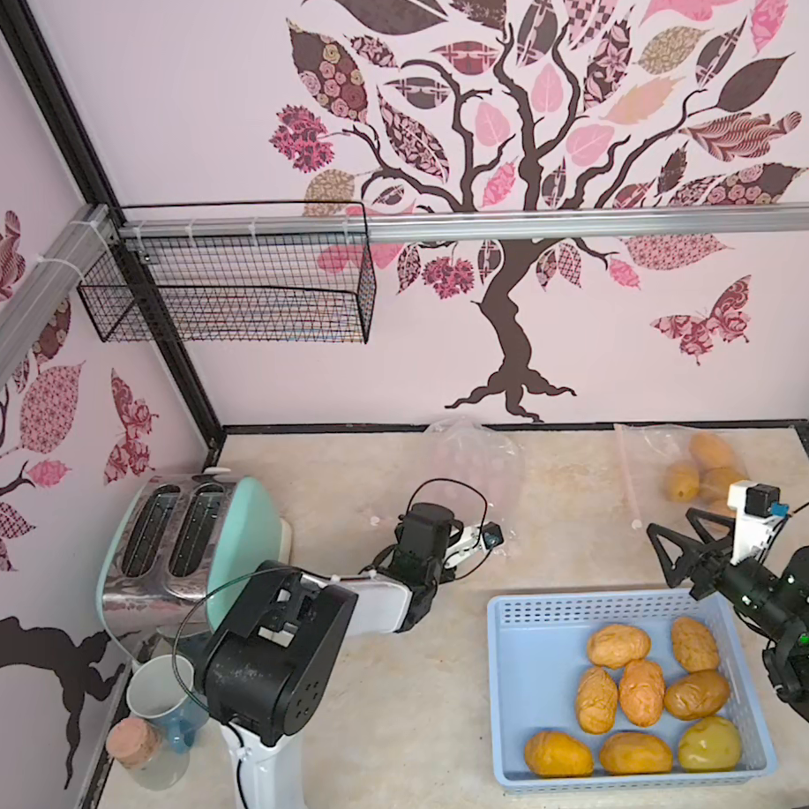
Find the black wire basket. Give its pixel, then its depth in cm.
(302, 288), 80.3 cm
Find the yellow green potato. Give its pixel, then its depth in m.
(712, 739), 0.822 m
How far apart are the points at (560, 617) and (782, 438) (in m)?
0.611
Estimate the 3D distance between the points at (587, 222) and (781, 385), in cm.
54.8
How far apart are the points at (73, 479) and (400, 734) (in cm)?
55.3
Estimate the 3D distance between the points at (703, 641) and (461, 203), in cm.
72.0
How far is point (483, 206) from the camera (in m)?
0.948
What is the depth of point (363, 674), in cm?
92.7
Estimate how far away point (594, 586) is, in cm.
101.6
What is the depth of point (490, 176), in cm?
91.0
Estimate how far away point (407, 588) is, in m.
0.730
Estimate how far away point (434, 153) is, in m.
0.885
